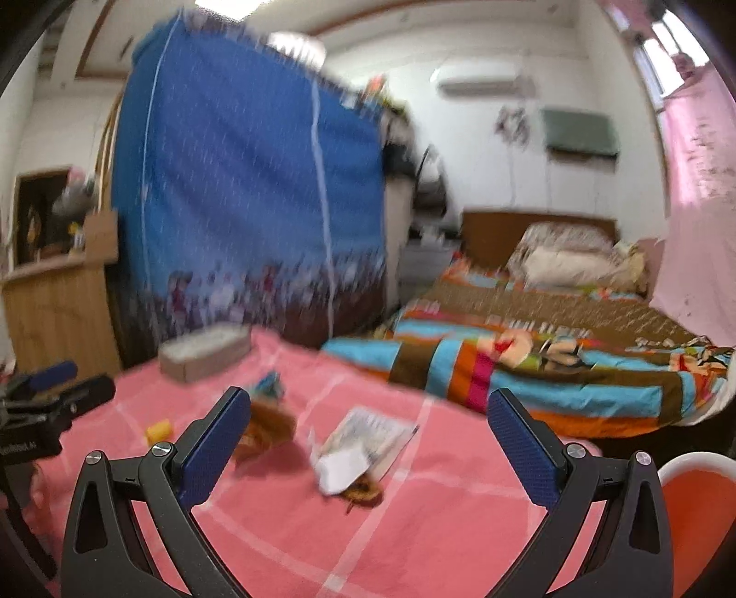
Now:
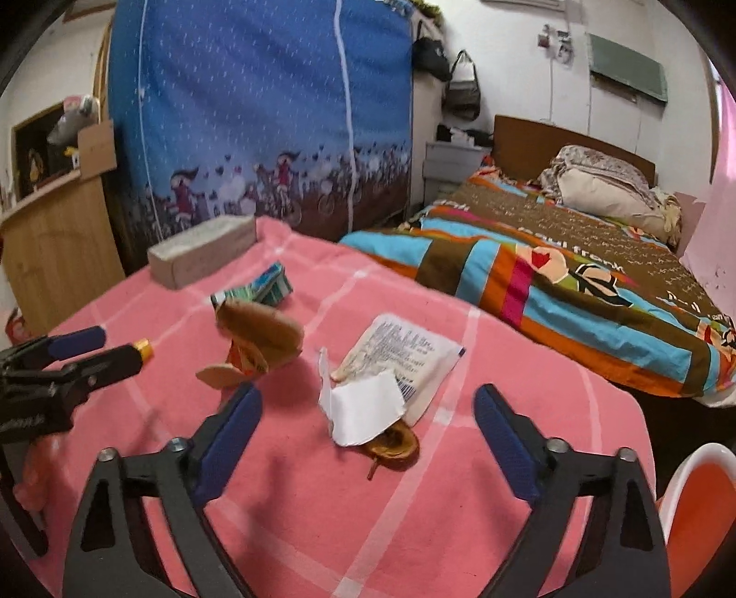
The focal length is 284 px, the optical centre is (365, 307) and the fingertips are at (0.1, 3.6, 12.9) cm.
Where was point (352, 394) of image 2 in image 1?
[333, 460]
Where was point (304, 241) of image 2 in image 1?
[291, 354]
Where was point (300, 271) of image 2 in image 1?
[290, 377]
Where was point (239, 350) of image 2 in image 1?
[249, 432]
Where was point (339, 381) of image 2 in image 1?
[324, 453]
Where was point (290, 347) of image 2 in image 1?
[287, 431]
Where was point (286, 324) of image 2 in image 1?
[284, 414]
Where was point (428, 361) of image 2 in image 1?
[388, 438]
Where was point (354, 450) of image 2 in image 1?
[336, 497]
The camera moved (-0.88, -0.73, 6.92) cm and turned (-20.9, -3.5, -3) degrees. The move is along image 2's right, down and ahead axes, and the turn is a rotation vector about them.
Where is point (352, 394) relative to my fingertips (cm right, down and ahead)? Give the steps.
In image 1: (333, 460)
Lens distortion: too large to triangulate
Depth ≈ 14.5 cm
Right of the camera ≈ -0.7 cm
Down from the camera ≈ 4.6 cm
Offset = (right, down, depth) - fingertips = (-0.7, 4.6, 14.5) - (0.1, 3.6, 12.9) = (-0.8, 1.0, 1.6) cm
Would closing now pinch that exact spot? maybe
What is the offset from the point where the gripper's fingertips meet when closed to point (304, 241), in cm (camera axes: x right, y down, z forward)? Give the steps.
In image 1: (291, 354)
Lens distortion: small
Corrected for the turn = (291, 354) rotated by (20.9, 3.5, 3) degrees = (309, 246)
Parallax in x = 309 - 304 = 5 px, too small to triangulate
Depth ≈ 30.3 cm
Right of the camera ≈ -6.7 cm
Down from the camera ≈ -7.2 cm
Offset = (right, down, depth) - fingertips = (-6.7, -7.2, 30.3) - (0.1, 3.6, 12.9) = (-6.8, -10.8, 17.4) cm
Would closing now pinch that exact spot? no
